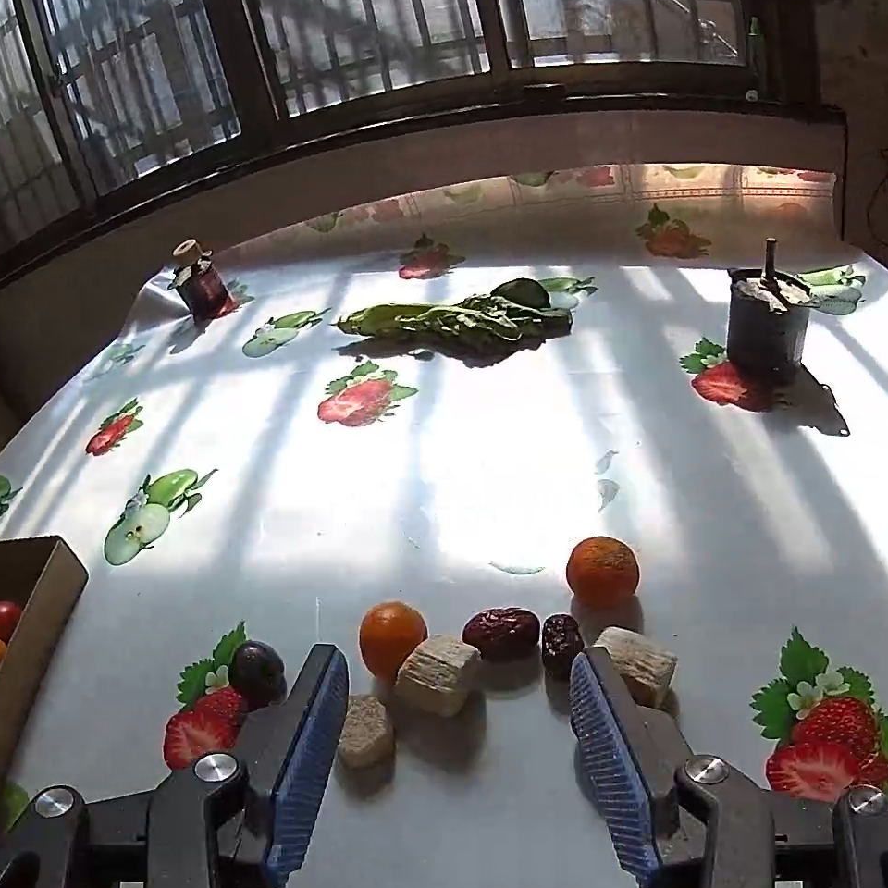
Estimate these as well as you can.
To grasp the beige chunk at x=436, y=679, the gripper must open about 3 centimeters.
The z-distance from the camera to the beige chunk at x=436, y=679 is 21 centimeters.
